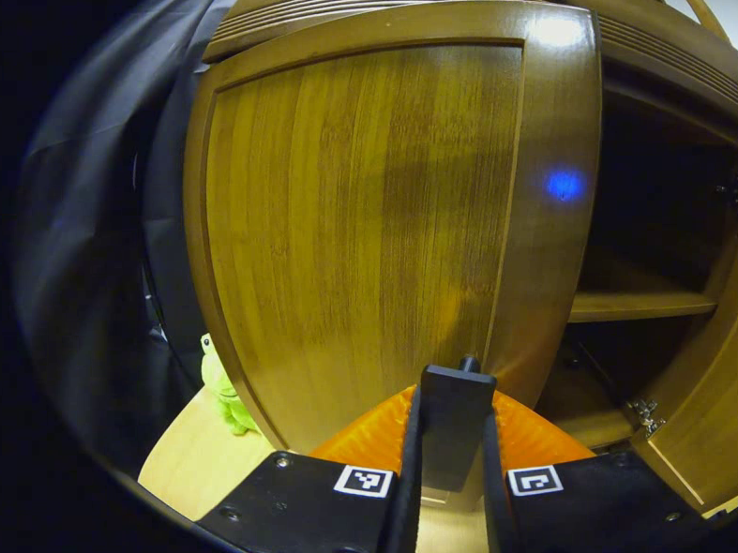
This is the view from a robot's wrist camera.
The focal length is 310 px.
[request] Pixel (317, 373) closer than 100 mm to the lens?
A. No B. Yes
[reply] A.
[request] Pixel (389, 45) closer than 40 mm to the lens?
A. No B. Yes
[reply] A.
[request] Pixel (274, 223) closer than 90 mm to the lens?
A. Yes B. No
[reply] B.
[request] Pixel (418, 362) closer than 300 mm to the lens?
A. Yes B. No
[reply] A.
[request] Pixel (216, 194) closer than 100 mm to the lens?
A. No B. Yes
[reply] A.
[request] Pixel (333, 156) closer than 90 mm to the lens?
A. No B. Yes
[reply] A.
